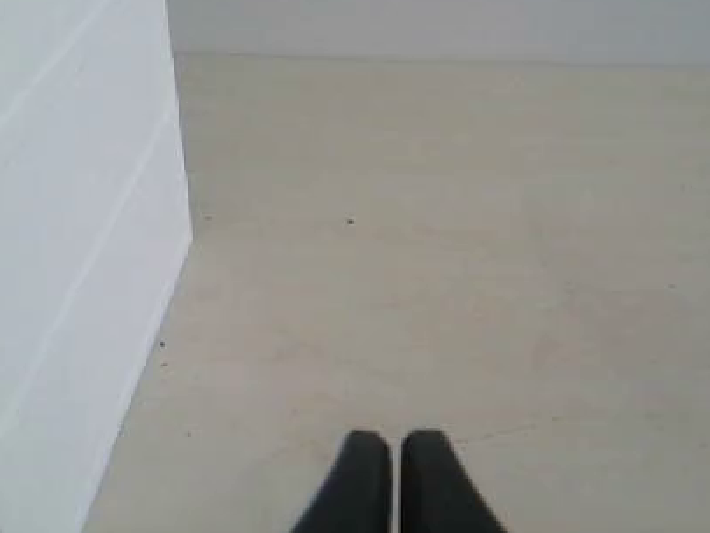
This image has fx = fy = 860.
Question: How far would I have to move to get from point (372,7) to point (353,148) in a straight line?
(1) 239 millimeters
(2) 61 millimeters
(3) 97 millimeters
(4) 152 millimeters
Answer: (4) 152 millimeters

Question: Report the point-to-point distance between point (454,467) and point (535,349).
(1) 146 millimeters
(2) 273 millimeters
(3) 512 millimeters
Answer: (2) 273 millimeters

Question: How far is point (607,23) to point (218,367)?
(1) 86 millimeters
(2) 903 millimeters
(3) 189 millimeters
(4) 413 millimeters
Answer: (4) 413 millimeters

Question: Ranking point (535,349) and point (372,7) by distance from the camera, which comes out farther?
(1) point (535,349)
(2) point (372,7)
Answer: (2) point (372,7)

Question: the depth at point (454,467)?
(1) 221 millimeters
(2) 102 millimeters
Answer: (2) 102 millimeters

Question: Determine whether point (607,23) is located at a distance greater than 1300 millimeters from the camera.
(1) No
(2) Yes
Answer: (1) No

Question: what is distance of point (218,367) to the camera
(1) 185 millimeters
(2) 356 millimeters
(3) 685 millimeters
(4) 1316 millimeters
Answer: (2) 356 millimeters

